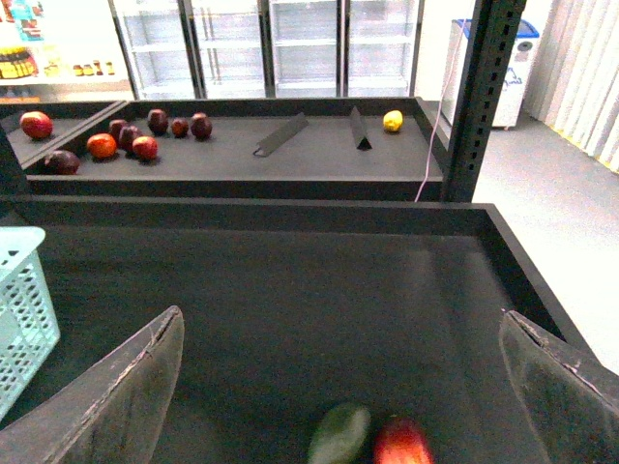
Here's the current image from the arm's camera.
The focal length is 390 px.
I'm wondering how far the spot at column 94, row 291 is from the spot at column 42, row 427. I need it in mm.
741 millimeters

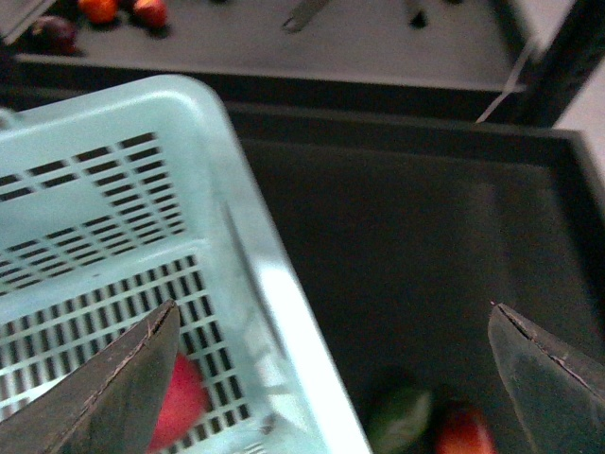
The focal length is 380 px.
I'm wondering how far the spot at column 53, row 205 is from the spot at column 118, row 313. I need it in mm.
149 millimeters

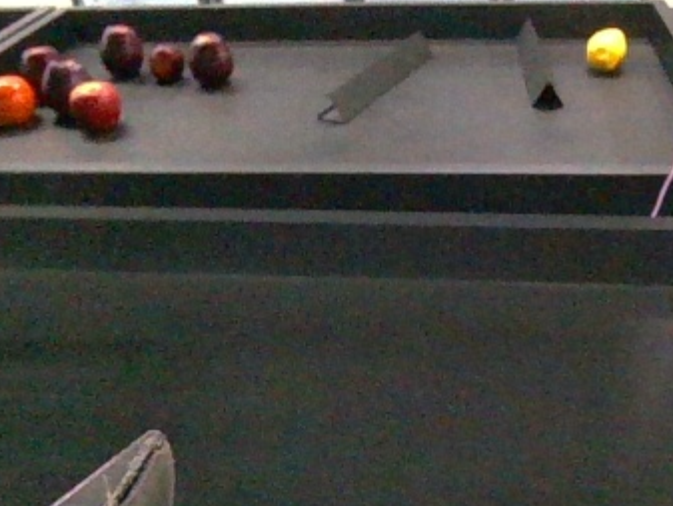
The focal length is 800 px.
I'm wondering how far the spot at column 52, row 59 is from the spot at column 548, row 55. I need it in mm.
860 millimeters

